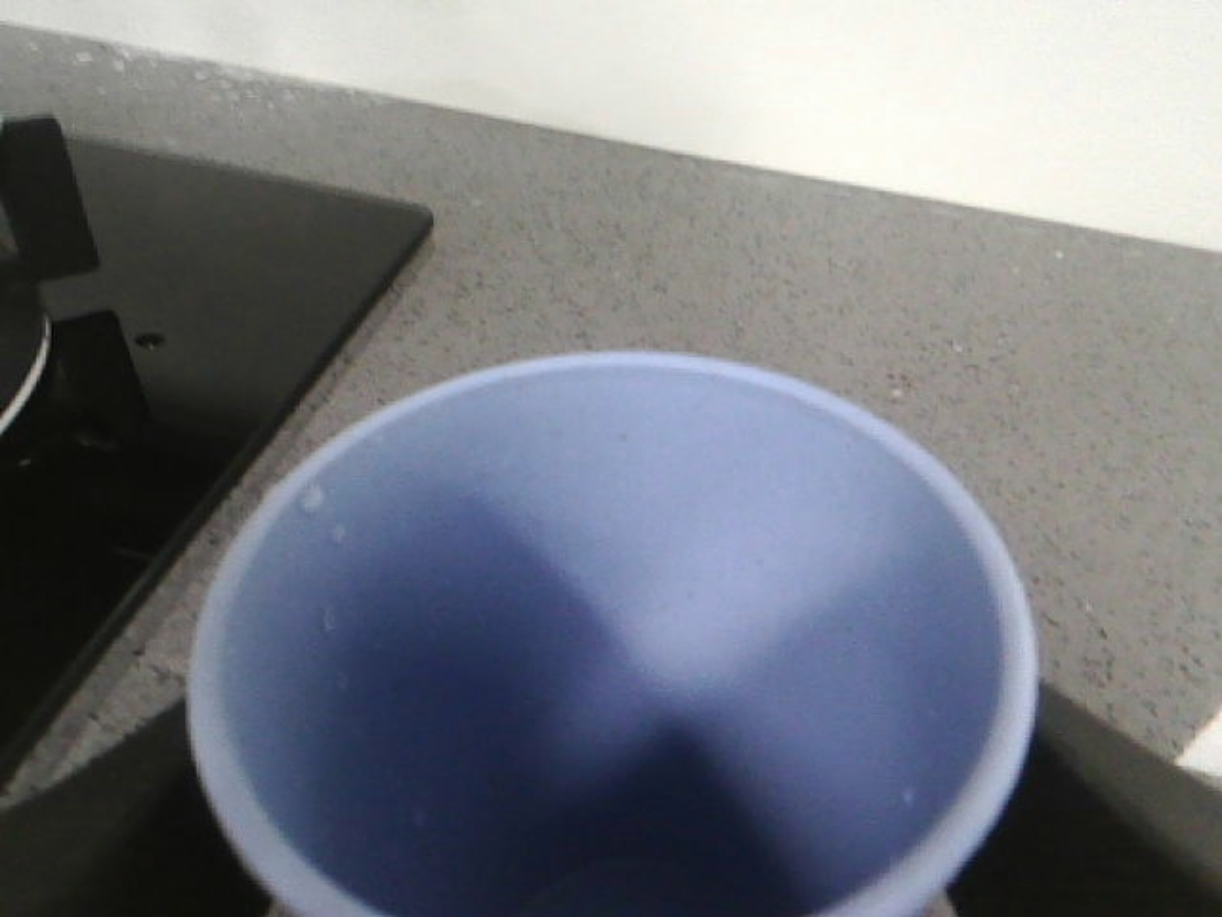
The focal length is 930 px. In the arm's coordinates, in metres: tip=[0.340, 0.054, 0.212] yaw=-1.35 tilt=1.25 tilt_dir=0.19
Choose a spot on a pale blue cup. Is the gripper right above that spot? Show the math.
Pale blue cup: at (611, 631)
Going straight down, the gripper lands at: (606, 873)
Error right in the picture: about -0.001 m
Error up in the picture: about 0.012 m
Picture right, in the arm's axes = (cos(yaw), sin(yaw)) = (cos(-1.35), sin(-1.35)) = (0.219, -0.976)
Picture up, in the arm's axes = (-sin(yaw), cos(yaw)) = (0.976, 0.219)
Move = error right * picture right + error up * picture up = -0.001 * (0.219, -0.976) + 0.012 * (0.976, 0.219) = (0.011, 0.004) m
Goal = tip + move = (0.340, 0.054) + (0.011, 0.004) = (0.351, 0.058) m
Length of the move = sqrt(0.011^2 + 0.004^2) = 0.012 m
Lined up (within 0.02 m)? 0.012 < 0.02, so yes
